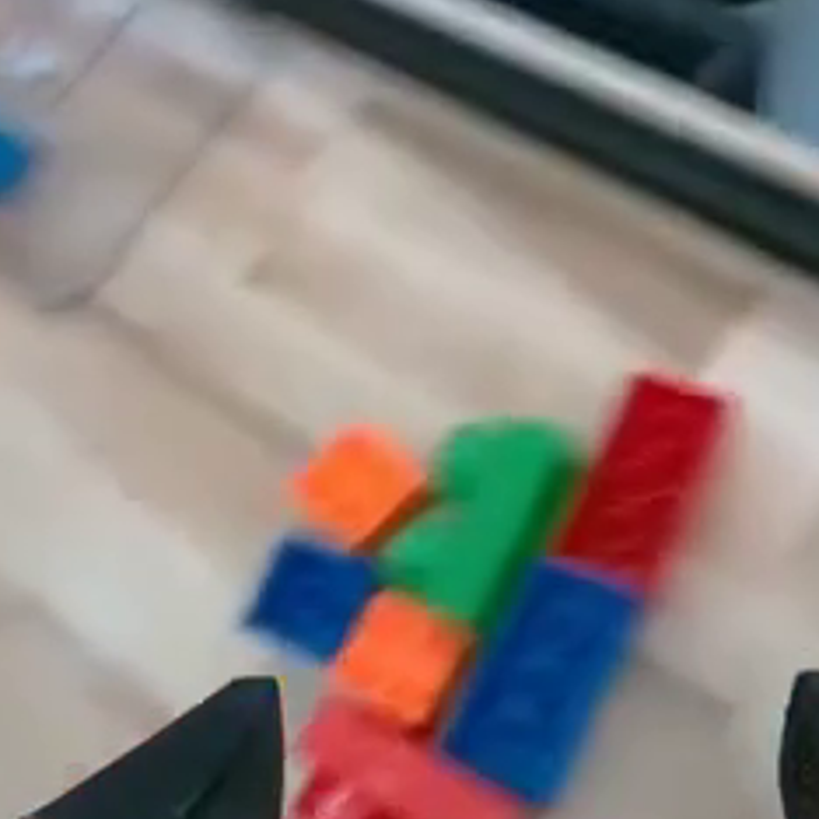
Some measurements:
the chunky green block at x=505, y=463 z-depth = 330 mm
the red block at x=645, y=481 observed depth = 330 mm
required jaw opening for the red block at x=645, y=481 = 32 mm
